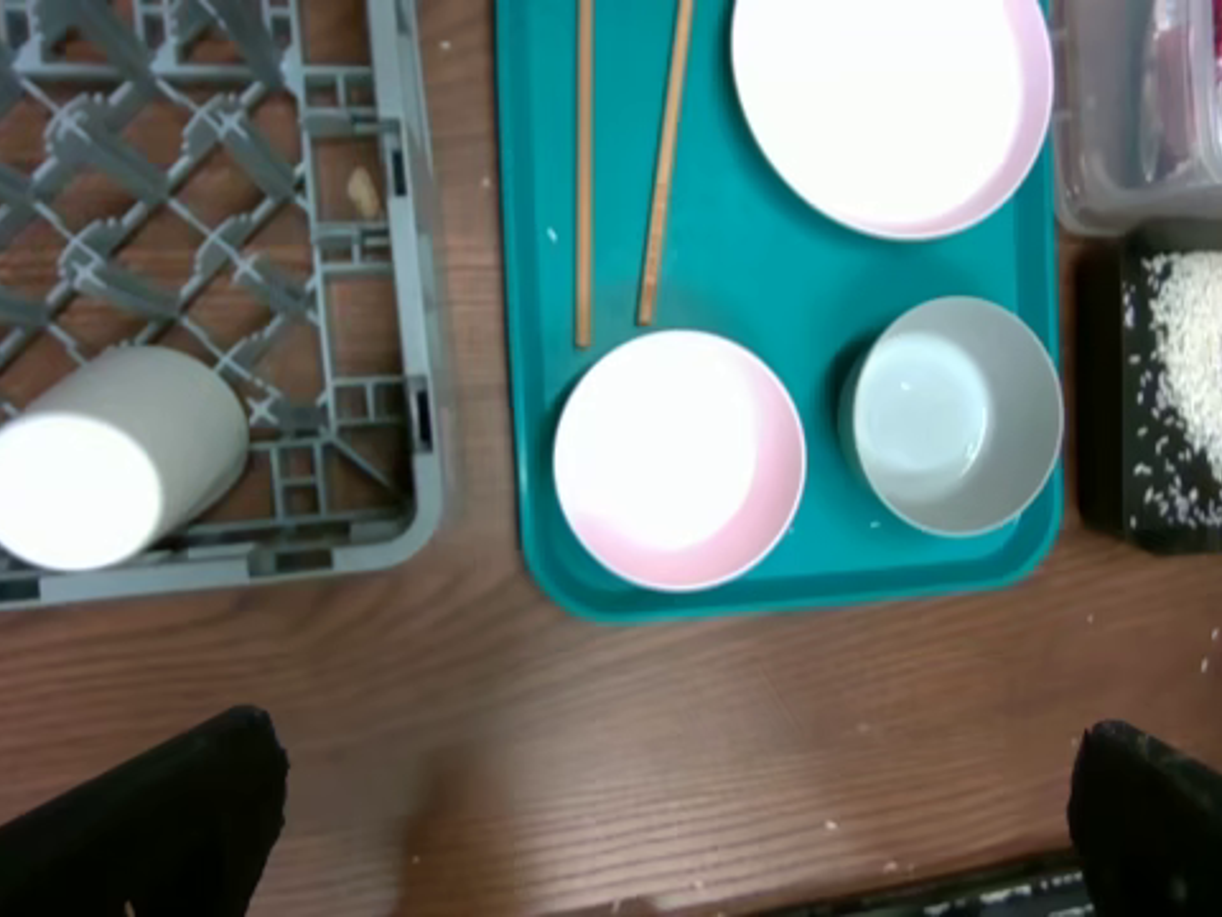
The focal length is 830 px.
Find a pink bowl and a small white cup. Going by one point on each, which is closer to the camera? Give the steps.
Pink bowl: at (681, 449), depth ≈ 41.3 cm
Small white cup: at (120, 457), depth ≈ 27.2 cm
Depths: 27.2 < 41.3
Answer: small white cup
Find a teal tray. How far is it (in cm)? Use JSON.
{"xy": [782, 281], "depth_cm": 44.1}
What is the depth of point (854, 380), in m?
0.42
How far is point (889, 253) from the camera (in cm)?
45.5
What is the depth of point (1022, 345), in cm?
43.3
